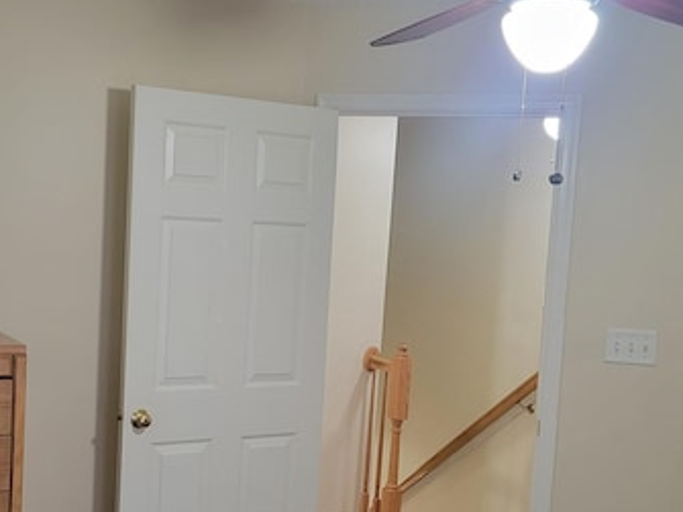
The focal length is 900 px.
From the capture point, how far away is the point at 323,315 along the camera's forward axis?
3.28 metres

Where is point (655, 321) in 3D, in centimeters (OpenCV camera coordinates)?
(102, 22, 305)

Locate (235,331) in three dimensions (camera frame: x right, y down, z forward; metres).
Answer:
(-0.37, 0.26, 3.09)

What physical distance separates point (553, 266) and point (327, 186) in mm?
827

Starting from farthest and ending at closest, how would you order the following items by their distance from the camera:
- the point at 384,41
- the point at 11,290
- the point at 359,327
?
the point at 359,327, the point at 11,290, the point at 384,41

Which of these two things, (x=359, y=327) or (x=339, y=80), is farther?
(x=359, y=327)

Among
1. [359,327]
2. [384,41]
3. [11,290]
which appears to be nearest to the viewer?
[384,41]

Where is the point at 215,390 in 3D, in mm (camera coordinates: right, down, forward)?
(-434, 462, 3051)

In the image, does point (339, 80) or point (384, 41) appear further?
point (339, 80)

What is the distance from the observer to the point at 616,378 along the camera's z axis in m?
3.08

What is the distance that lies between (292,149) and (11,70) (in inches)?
38.0

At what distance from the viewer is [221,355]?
306 centimetres

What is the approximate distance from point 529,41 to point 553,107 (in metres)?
1.42

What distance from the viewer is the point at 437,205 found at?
5.27 meters

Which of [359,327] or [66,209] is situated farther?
[359,327]

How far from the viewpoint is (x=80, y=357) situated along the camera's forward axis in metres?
2.95

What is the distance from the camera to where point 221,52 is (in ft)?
10.5

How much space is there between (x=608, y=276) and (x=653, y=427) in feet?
1.69

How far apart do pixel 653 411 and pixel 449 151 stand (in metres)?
2.52

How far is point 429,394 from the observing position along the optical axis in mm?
5272

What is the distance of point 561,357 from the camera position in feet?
10.2

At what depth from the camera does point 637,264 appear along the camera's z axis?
3.07m

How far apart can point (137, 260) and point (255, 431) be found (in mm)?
750
